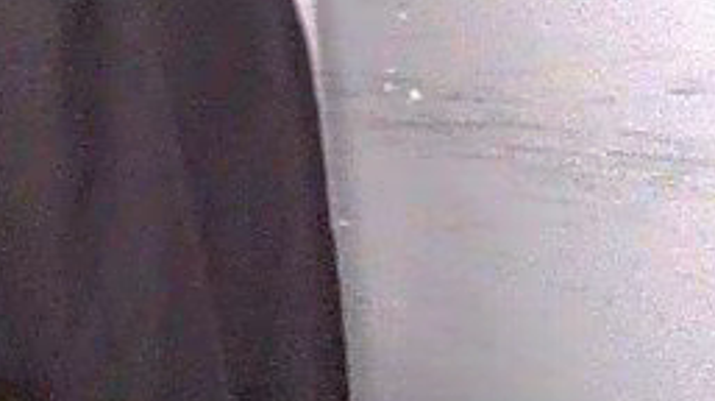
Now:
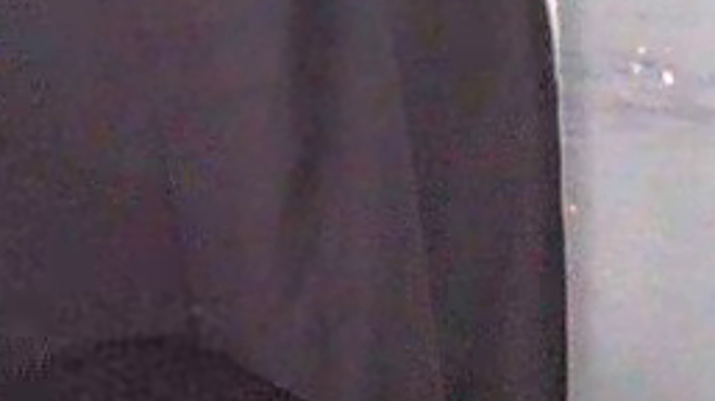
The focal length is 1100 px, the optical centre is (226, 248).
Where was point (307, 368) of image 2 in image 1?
[99, 390]
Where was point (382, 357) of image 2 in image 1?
[172, 375]
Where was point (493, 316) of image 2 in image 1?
[274, 328]
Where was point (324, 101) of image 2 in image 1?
[99, 128]
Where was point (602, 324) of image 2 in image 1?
[376, 330]
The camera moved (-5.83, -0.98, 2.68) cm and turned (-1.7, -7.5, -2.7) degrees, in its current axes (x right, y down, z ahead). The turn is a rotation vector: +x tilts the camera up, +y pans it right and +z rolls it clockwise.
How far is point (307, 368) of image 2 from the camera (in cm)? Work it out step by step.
In image 1: (99, 390)
Lens distortion: small
Without the rotation = (99, 390) rotated by (1.7, 7.5, 2.7) degrees = (238, 353)
Disparity in x = 238 - 307 = -69 px
Pixels from centre = 238 - 226 = 12 px
Depth = (focal length * move right - pixels from centre * move ahead) / disparity = (1100 * (-5.83) - 12 * 2.68) / (-69) = (-6413 - 32.16) / (-69) = -6445.16 / (-69) = 93.4 cm
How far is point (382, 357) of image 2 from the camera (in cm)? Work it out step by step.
In image 1: (172, 375)
Lens distortion: small
Without the rotation = (172, 375) rotated by (1.7, 7.5, 2.7) degrees = (311, 343)
Disparity in x = 311 - 382 = -71 px
Pixels from centre = 311 - 226 = 85 px
Depth = (focal length * move right - pixels from centre * move ahead) / disparity = (1100 * (-5.83) - 85 * 2.68) / (-71) = (-6413 - 227.8) / (-71) = -6640.8 / (-71) = 93.5 cm
